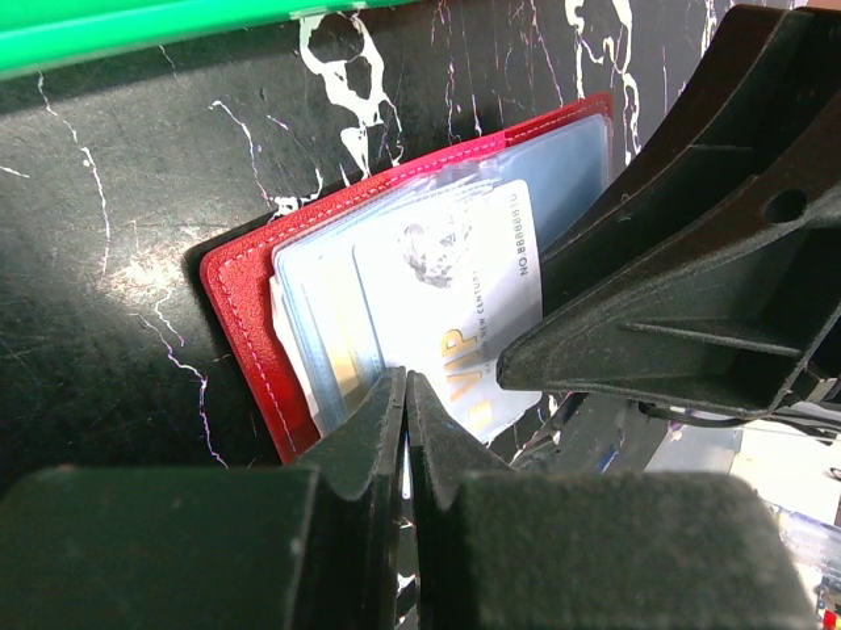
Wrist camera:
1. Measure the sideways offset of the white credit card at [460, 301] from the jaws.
1.6 centimetres to the right
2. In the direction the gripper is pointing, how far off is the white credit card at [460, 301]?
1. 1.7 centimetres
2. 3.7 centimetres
1
